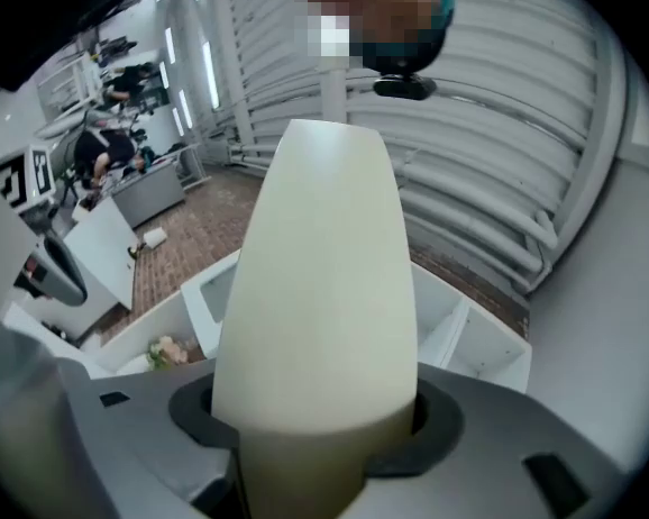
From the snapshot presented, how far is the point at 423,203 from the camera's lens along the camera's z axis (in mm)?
974

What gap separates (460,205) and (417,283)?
725 millimetres

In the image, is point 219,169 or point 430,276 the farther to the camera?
point 219,169

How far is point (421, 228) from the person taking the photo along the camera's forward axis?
122.1cm

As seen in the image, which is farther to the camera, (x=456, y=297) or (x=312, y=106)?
(x=312, y=106)

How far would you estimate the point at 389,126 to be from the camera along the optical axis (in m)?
1.18

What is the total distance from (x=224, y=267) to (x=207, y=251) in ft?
2.39

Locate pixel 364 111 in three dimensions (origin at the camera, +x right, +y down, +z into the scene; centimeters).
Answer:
(37.2, -132.0, 123.4)

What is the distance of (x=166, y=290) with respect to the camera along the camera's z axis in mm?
782

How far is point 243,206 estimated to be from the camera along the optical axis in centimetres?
146.3

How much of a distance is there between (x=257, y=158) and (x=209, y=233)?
1.50 metres

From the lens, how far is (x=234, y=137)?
8.044 ft

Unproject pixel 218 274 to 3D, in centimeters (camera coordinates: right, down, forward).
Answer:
(-33.2, 4.7, 47.5)

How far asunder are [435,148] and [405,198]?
21.63 inches

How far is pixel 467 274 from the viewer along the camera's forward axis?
93.7 cm

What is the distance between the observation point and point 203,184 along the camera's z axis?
78.55 inches

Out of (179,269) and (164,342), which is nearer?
(164,342)
